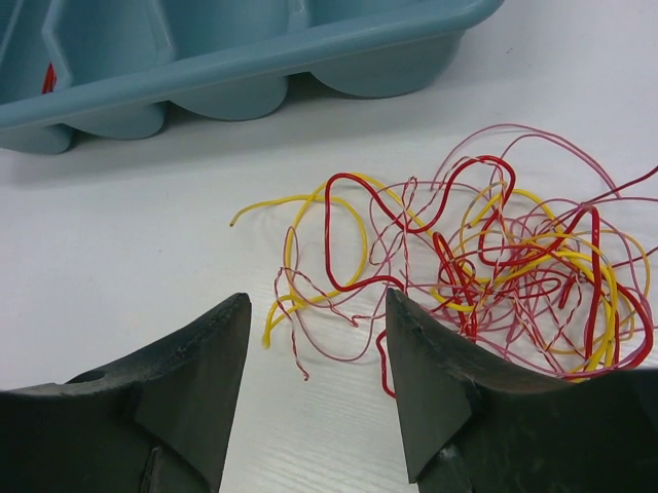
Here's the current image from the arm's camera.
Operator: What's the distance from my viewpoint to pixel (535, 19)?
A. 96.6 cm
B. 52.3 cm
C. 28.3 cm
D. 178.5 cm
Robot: C
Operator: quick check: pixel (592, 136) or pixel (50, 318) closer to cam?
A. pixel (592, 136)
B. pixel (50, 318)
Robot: A
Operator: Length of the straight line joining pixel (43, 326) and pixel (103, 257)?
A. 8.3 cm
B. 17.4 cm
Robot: A
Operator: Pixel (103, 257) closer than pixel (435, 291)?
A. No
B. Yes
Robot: A
